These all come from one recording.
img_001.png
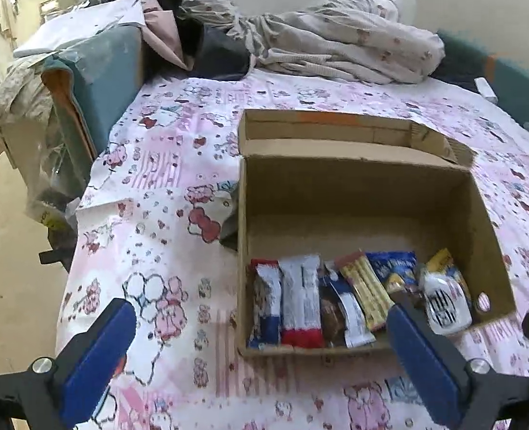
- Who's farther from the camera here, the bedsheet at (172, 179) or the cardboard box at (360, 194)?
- the bedsheet
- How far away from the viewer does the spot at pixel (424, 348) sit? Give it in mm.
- approximately 78 mm
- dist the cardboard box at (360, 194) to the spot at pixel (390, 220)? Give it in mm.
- approximately 76 mm
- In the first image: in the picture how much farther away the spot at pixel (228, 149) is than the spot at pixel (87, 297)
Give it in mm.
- approximately 227 mm
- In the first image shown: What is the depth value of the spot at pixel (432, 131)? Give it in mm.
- approximately 396 mm
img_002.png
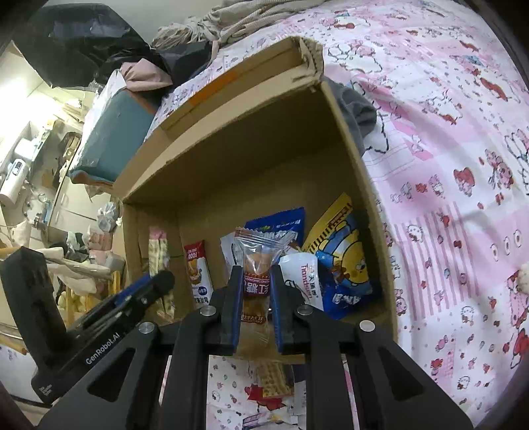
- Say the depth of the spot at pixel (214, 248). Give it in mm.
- approximately 279 mm
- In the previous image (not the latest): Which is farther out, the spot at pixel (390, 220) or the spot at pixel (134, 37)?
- the spot at pixel (134, 37)
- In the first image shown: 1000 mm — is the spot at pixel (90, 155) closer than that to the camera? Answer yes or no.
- yes
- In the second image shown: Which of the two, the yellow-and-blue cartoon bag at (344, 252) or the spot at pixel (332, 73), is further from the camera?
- the spot at pixel (332, 73)
